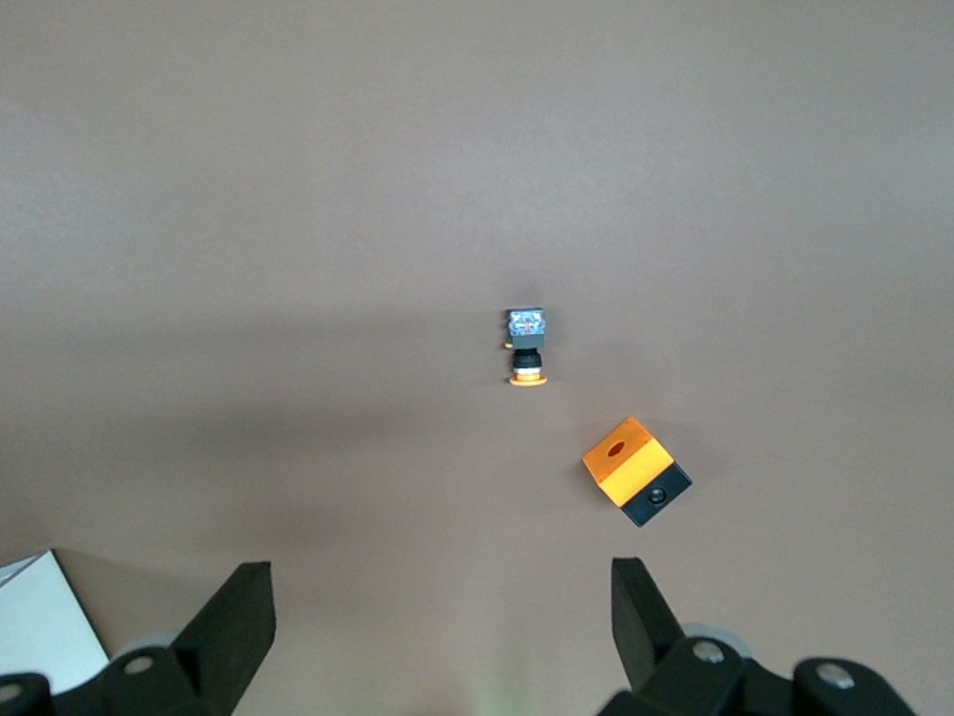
Query: How long is a straight line from the fingertips to the orange block (centimeters)?
Result: 42.9cm
